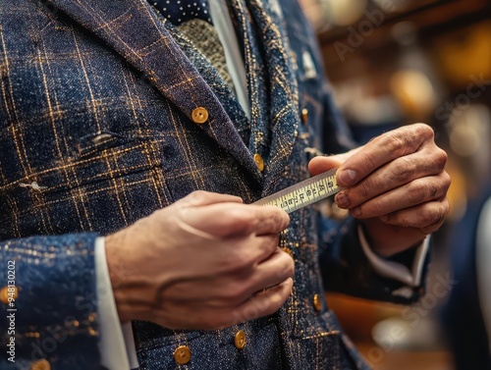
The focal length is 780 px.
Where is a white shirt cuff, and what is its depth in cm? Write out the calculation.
Pixel: (397, 266)
Edge pixels: (361, 247), (421, 274)
Size in pixels = √((421 − 361)² + (274 − 247)²) = 66 px
True size ≈ 5.5 cm
Depth = focal length × true size ÷ size in pixels = 780 × 5.5 ÷ 66 = 65.0 cm
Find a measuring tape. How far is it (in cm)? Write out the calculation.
Pixel: (303, 192)
Edge pixels: (253, 203), (335, 182)
Size in pixels = √((335 − 253)² + (203 − 182)²) = 85 px
True size ≈ 5.7 cm
Depth = focal length × true size ÷ size in pixels = 780 × 5.7 ÷ 85 = 52.3 cm
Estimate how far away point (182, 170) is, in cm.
53.1
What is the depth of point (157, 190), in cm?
52.2
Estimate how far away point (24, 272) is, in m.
0.464
